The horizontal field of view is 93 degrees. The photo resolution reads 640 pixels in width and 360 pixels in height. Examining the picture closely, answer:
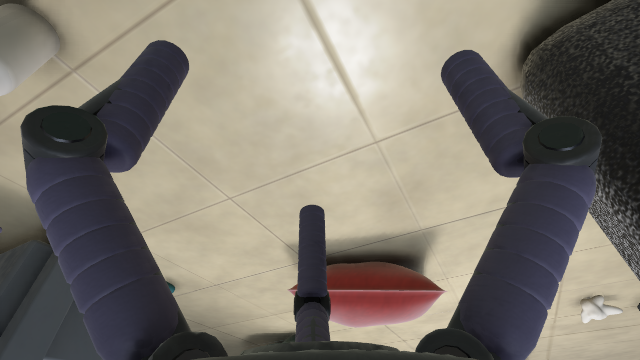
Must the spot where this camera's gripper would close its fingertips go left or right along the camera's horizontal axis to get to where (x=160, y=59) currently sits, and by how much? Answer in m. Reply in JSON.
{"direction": "left", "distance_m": 0.046}

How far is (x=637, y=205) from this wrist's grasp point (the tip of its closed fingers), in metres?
0.329

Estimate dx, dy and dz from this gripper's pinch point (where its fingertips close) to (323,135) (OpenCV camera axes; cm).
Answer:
(0.9, -6.2, 44.7)

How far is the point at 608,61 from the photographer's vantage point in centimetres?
33.0

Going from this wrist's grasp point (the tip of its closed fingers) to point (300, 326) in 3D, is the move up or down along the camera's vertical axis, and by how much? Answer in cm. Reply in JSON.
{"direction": "down", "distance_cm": 8.0}

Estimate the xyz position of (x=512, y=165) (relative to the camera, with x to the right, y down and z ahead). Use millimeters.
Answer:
(48, -4, 77)

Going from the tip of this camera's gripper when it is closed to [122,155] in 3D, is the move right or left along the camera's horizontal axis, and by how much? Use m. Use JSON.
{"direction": "left", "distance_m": 0.044}

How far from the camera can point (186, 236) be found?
2.722ft

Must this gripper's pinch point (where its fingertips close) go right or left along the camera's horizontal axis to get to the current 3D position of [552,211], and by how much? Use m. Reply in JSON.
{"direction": "right", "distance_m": 0.048}

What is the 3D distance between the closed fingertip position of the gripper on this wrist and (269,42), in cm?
36.7

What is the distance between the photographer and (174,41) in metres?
0.439

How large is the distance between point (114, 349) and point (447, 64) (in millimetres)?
115

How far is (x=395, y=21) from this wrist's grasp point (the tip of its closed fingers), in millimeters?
372

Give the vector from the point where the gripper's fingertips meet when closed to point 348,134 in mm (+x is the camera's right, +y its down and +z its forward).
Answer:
(55, -63, 446)

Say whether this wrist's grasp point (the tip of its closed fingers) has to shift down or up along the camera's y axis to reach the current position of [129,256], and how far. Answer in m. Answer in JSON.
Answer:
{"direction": "down", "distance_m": 0.036}

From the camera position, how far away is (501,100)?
82 mm

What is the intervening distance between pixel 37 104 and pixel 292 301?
98.7 cm

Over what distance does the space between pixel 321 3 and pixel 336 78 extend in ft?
0.367

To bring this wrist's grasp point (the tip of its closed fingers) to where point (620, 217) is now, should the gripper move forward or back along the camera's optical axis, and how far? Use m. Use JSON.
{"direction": "forward", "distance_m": 0.176}

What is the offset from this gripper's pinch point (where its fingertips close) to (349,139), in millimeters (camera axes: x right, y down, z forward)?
(58, -55, 455)
